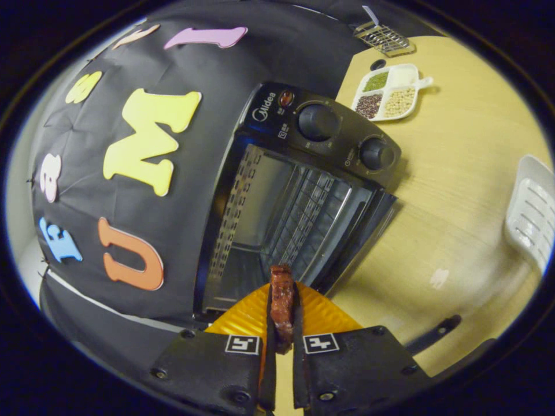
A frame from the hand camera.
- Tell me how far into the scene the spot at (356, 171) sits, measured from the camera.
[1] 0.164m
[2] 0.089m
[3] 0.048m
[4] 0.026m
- 1
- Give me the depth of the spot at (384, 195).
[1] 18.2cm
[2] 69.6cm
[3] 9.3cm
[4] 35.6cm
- 1
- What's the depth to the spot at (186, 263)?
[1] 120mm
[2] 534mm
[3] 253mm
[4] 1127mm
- 2
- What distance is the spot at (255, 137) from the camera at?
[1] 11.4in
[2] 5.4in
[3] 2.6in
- 2
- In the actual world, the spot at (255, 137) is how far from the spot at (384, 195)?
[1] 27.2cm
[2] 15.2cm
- 2
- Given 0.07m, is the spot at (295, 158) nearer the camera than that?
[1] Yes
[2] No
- 2
